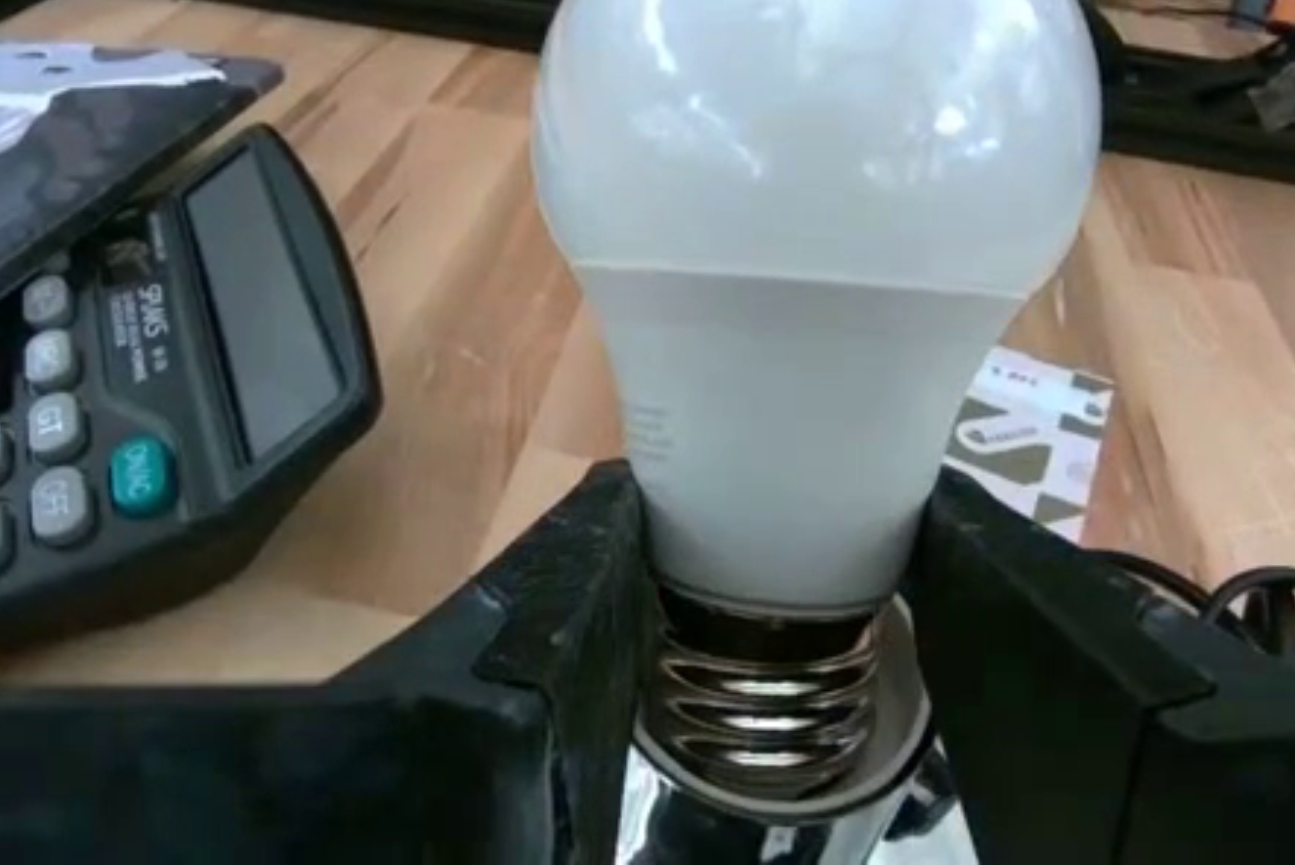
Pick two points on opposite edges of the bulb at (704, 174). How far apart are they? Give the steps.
Real size ≈ 5.0 cm
Opposite edges: (536, 89), (1004, 325)
Size in pixels = √((1004 - 536)² + (325 - 89)²) = 524 px
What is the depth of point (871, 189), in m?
0.078
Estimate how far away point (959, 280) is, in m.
0.083
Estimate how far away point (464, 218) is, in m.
0.302
